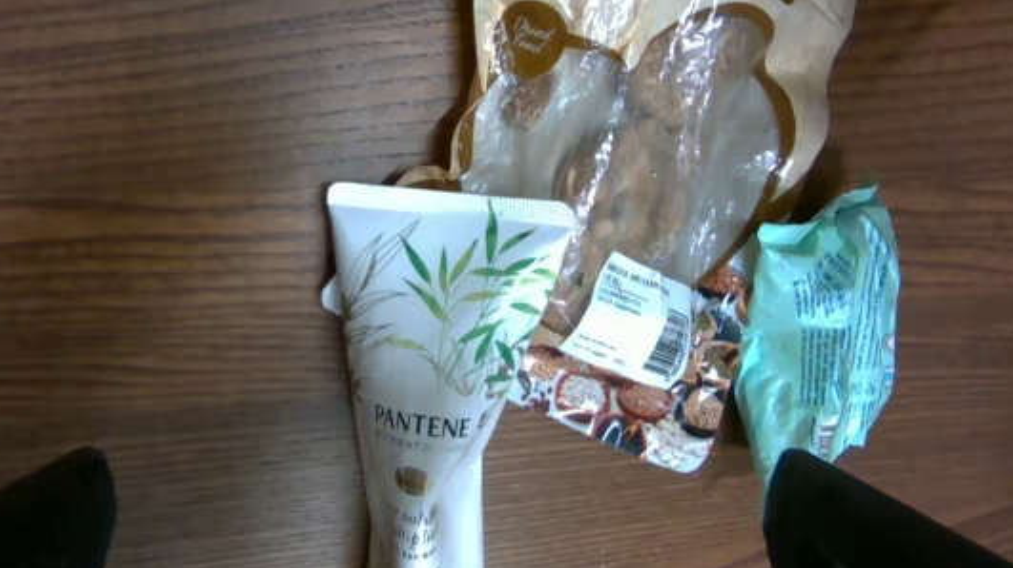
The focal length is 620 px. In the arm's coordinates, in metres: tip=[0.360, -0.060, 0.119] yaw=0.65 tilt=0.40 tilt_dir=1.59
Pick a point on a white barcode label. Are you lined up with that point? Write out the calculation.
White barcode label: at (628, 338)
Where the gripper would land: (346, 322)
Offset right in the picture ~ 0.098 m
Offset up in the picture ~ -0.008 m
Picture right, in the arm's axes = (cos(yaw), sin(yaw)) = (cos(0.65), sin(0.65)) = (0.796, 0.605)
Picture up, in the arm's axes = (-sin(yaw), cos(yaw)) = (-0.605, 0.796)
Move = offset right * picture right + offset up * picture up = 0.098 * (0.796, 0.605) + (-0.008) * (-0.605, 0.796) = (0.083, 0.053) m
Goal = tip + move = (0.360, -0.060) + (0.083, 0.053) = (0.443, -0.007) m
Distance to move = sqrt(0.083**2 + 0.053**2) = 0.098 m
Lined up (within 0.02 m)? 0.098 >= 0.02, so no
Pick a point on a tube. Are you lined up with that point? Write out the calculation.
Tube: at (447, 256)
Where the gripper would land: (346, 322)
Offset right in the picture ~ 0.031 m
Offset up in the picture ~ 0.022 m
Picture right, in the arm's axes = (cos(yaw), sin(yaw)) = (cos(0.65), sin(0.65)) = (0.796, 0.605)
Picture up, in the arm's axes = (-sin(yaw), cos(yaw)) = (-0.605, 0.796)
Move = offset right * picture right + offset up * picture up = 0.031 * (0.796, 0.605) + 0.022 * (-0.605, 0.796) = (0.011, 0.036) m
Goal = tip + move = (0.360, -0.060) + (0.011, 0.036) = (0.371, -0.024) m
Distance to move = sqrt(0.011**2 + 0.036**2) = 0.038 m
Lined up (within 0.02 m)? 0.038 >= 0.02, so no
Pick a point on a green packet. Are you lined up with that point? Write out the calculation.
Green packet: at (815, 382)
Where the gripper would land: (346, 322)
Offset right in the picture ~ 0.182 m
Offset up in the picture ~ -0.030 m
Picture right, in the arm's axes = (cos(yaw), sin(yaw)) = (cos(0.65), sin(0.65)) = (0.796, 0.605)
Picture up, in the arm's axes = (-sin(yaw), cos(yaw)) = (-0.605, 0.796)
Move = offset right * picture right + offset up * picture up = 0.182 * (0.796, 0.605) + (-0.030) * (-0.605, 0.796) = (0.163, 0.086) m
Goal = tip + move = (0.360, -0.060) + (0.163, 0.086) = (0.523, 0.026) m
Distance to move = sqrt(0.163**2 + 0.086**2) = 0.184 m
Lined up (within 0.02 m)? 0.184 >= 0.02, so no
